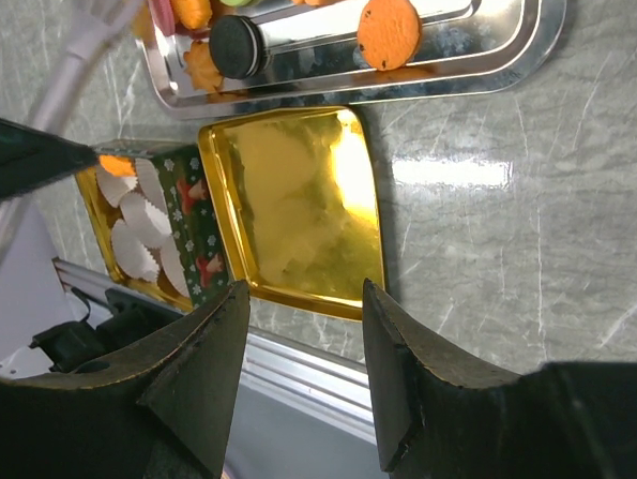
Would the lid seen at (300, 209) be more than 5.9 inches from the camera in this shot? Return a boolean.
True

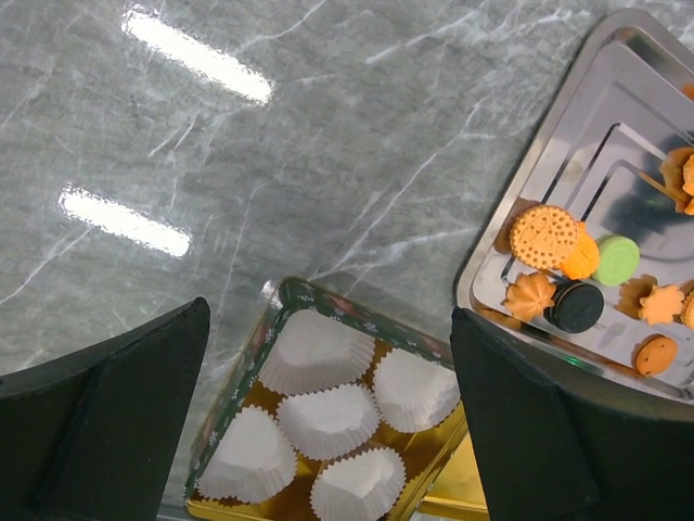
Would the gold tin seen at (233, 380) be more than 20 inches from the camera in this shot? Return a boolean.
False

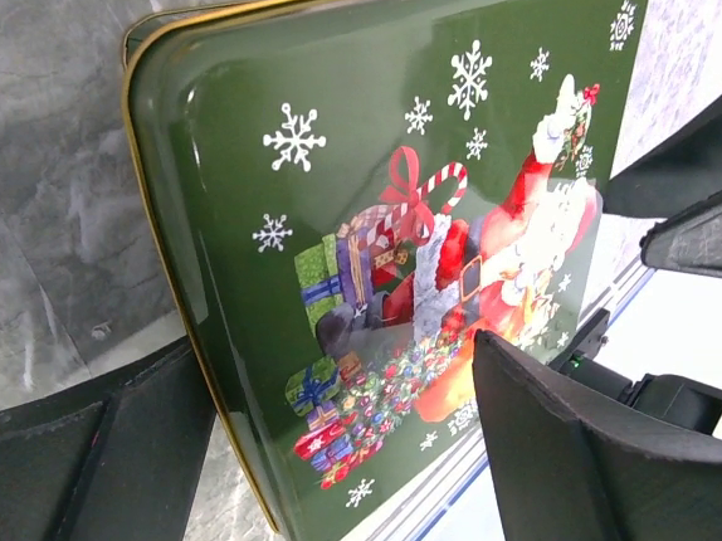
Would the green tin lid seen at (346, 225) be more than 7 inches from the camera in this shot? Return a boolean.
False

